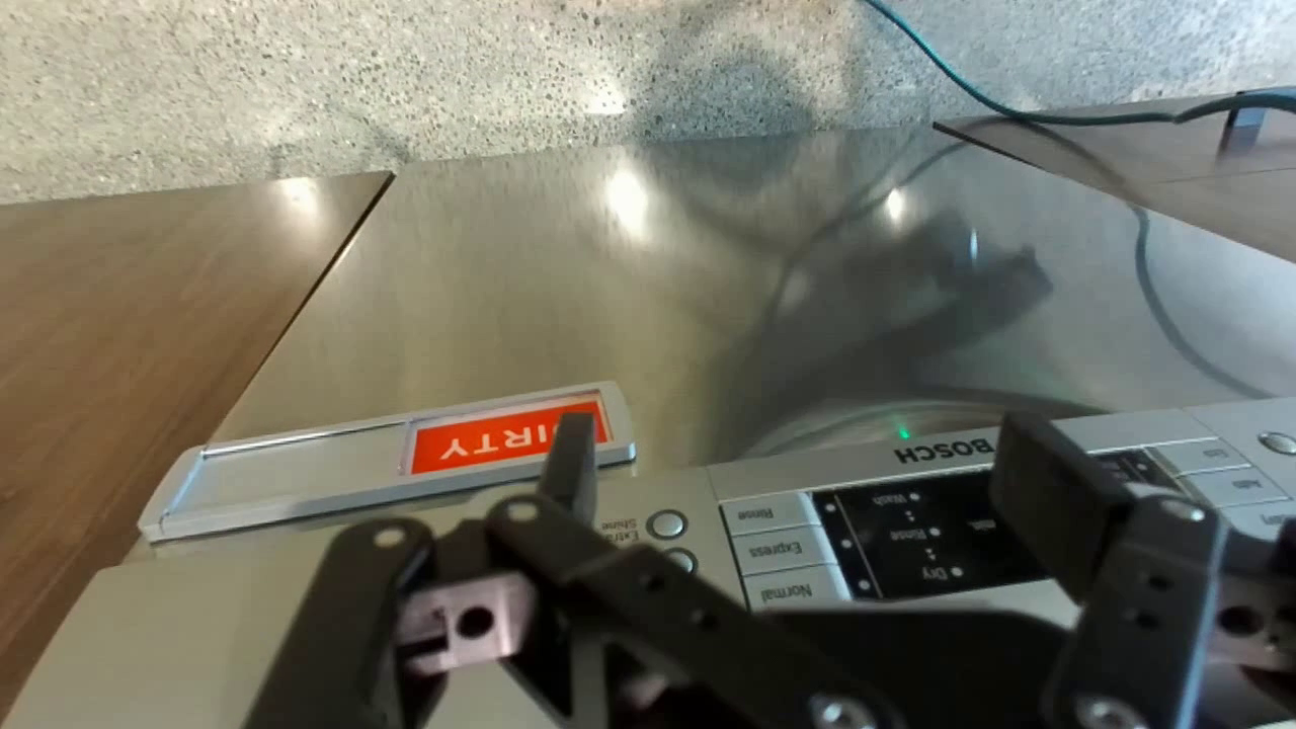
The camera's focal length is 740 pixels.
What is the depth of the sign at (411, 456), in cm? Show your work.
Real span: about 17.2 cm
Edges: (151, 499), (630, 420)
Span in pixels = sqrt((630 - 151)^2 + (499 - 420)^2) = 485 px
Distance from the camera = focal length * real span / span in pixels = 740 * 17.2 / 485 = 26.2 cm
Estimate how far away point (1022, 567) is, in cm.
21.7
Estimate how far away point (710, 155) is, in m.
0.768
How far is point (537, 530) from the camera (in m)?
0.111
